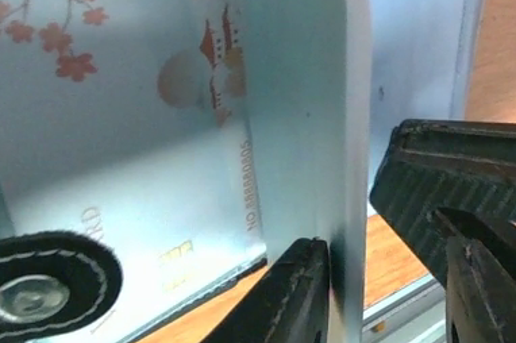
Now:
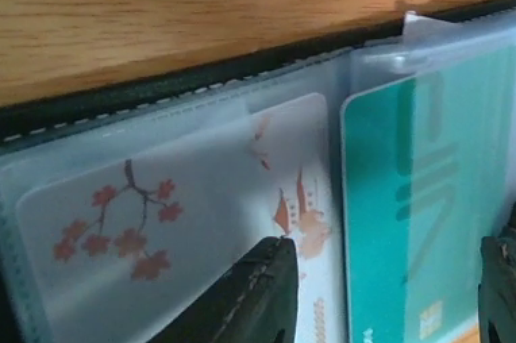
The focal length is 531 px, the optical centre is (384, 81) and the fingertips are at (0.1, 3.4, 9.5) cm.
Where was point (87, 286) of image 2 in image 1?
[11, 73]
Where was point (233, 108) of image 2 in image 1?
out of view
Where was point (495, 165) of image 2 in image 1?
[424, 41]
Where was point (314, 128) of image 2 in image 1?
out of view
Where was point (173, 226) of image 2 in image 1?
[98, 31]
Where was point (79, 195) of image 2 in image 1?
out of view
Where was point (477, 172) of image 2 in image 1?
[406, 44]
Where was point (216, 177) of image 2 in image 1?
out of view
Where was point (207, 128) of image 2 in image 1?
out of view
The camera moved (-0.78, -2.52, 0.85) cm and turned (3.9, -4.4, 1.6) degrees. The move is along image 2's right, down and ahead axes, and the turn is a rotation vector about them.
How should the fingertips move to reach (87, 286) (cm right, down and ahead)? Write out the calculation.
Same point in image 1: (11, 73)
Lens distortion: small
Without the rotation = (11, 73) rotated by (-3.9, 4.4, -1.6) degrees = (69, 118)
Parallax in y = 118 - 286 = -168 px
Pixels from centre = 118 - 81 = 37 px
Depth = (focal length * move down - pixels from centre * move ahead) / parallax = (531 * (-2.52) - 37 * 0.85) / (-168) = (-1338.12 - 31.45) / (-168) = -1369.57 / (-168) = 8.2 cm
Right of the camera = (x - centre x) * depth / focal length = (87 - 384) * 8.2 / 531 = -4.6 cm
Down from the camera = (y - centre y) * depth / focal length = (286 - 81) * 8.2 / 531 = 3.2 cm
From the fingertips = (right, down, depth) - fingertips = (-4.6, 3.2, 8.2) - (0.1, 3.4, 9.5) = (-4.7, -0.2, -1.3) cm
Would the fingertips close on that exact spot? maybe
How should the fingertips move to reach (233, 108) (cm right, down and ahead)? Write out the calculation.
Same point in image 1: out of view, so can't triangulate
Depth by eye ~ 9.1 cm
Right of the camera = (x - centre x) * depth / focal length = (233 - 384) * 9.1 / 531 = -2.6 cm
Down from the camera = (y - centre y) * depth / focal length = (108 - 81) * 9.1 / 531 = 0.5 cm
From the fingertips = (right, down, depth) - fingertips = (-2.6, 0.5, 9.1) - (0.1, 3.4, 9.5) = (-2.7, -2.9, -0.4) cm
Would the fingertips close on that exact spot? no
